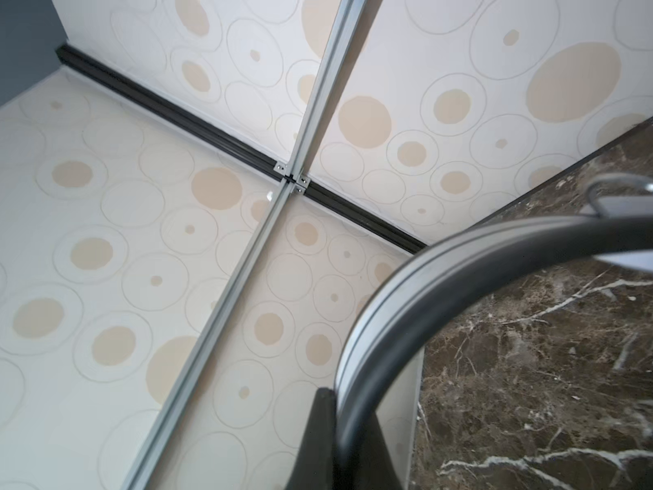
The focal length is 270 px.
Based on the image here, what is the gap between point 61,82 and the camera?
0.60 meters

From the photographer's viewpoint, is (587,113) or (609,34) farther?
(587,113)

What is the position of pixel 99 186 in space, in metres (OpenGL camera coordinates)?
(-0.433, 0.105, -0.553)

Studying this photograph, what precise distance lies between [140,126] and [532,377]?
0.84m

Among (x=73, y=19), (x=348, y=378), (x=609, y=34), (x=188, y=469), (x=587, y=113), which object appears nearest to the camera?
(x=348, y=378)

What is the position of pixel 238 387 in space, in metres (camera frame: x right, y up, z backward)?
(-0.156, -0.241, -0.507)

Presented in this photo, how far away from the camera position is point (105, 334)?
0.47m

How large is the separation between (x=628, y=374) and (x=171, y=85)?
85.0 cm

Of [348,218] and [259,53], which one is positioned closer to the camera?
[259,53]

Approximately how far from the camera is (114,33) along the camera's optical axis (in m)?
0.55

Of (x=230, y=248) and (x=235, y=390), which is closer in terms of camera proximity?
(x=235, y=390)

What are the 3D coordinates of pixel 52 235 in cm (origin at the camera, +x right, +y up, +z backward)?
(-46.8, 1.5, -49.8)

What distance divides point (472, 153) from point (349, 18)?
30.3cm

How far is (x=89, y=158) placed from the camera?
566 mm

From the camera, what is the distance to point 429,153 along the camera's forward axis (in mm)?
532

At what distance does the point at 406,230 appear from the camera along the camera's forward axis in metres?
0.73

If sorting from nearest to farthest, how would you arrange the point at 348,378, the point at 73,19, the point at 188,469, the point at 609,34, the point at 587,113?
1. the point at 348,378
2. the point at 609,34
3. the point at 587,113
4. the point at 188,469
5. the point at 73,19

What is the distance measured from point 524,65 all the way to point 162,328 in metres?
0.69

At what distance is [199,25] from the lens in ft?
1.58

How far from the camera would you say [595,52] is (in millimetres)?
337

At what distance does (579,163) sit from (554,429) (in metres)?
0.37

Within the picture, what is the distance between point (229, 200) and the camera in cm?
63.2

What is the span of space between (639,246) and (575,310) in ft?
1.25
